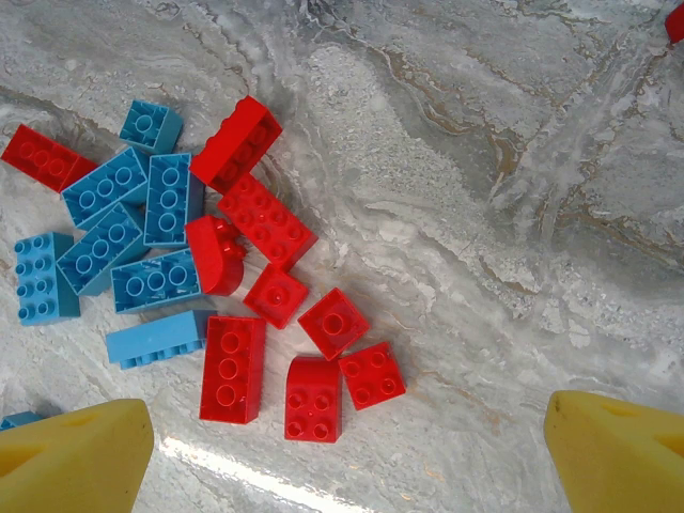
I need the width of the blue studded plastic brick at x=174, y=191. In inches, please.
Somewhere near 1.4 in.
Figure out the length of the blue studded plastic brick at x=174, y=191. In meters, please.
around 0.066 m
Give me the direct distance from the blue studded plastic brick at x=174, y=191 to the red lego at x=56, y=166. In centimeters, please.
About 10.7 cm apart.
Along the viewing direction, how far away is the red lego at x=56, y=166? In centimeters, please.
It's roughly 30.8 cm from the lens.
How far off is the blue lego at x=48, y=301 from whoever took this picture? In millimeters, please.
Its depth is about 290 mm.
